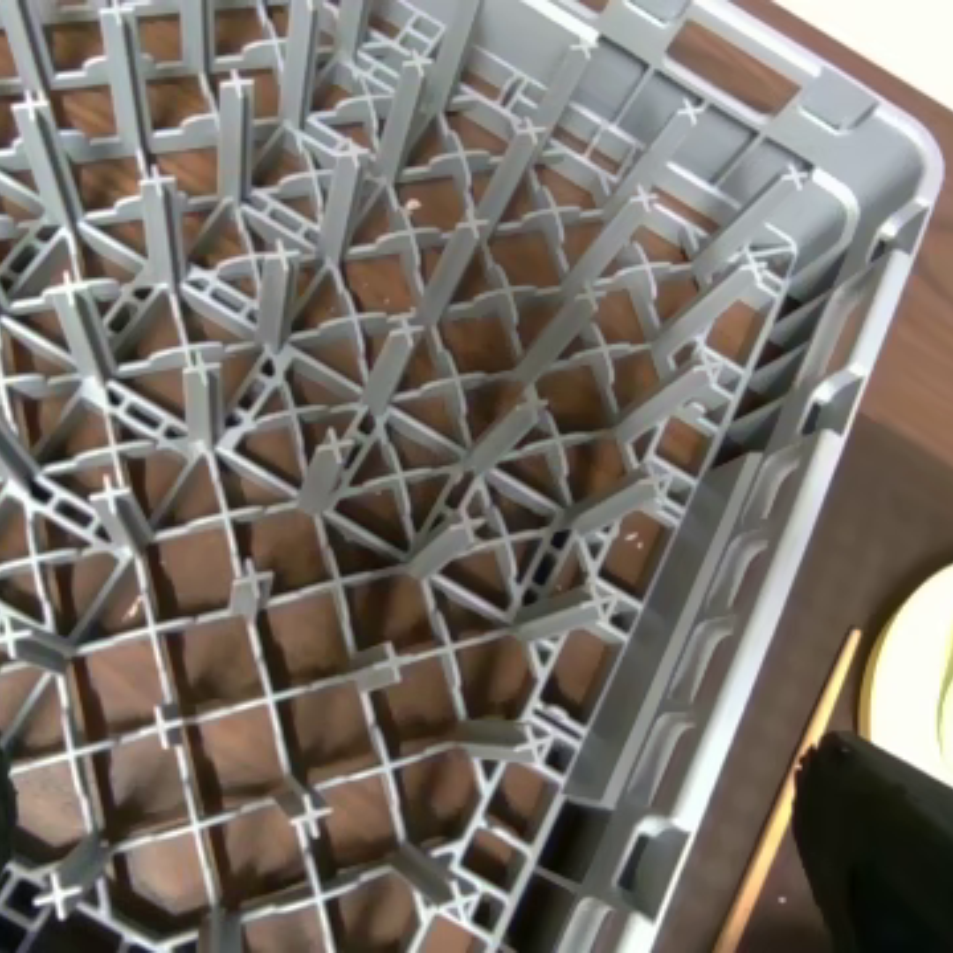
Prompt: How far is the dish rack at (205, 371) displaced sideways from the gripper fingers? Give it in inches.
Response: left 2.5 inches

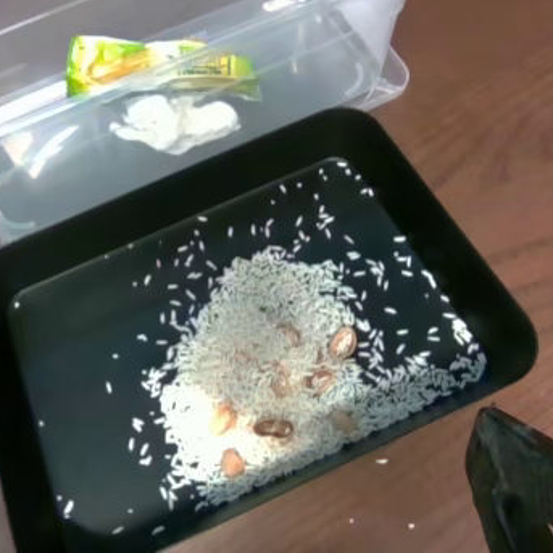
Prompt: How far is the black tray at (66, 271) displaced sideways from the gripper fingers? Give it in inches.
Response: left 3.5 inches

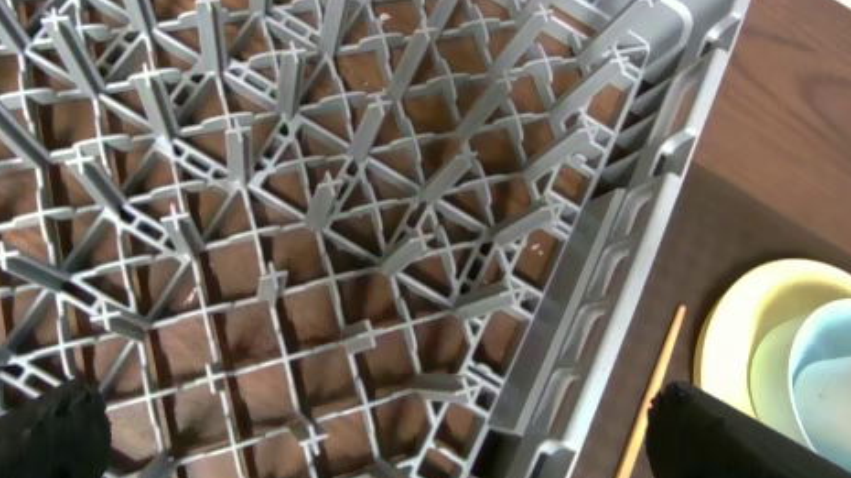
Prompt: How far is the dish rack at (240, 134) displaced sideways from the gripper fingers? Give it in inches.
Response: left 2.6 inches

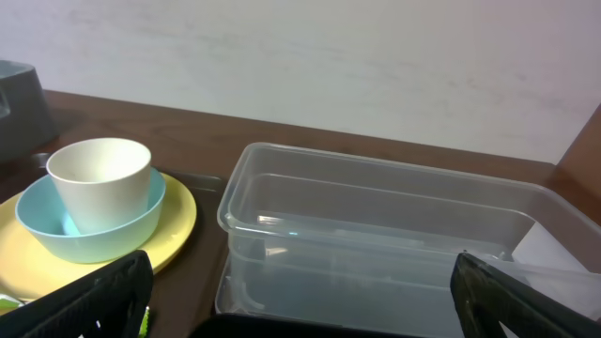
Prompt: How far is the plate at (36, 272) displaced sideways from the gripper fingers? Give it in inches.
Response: left 8.6 inches

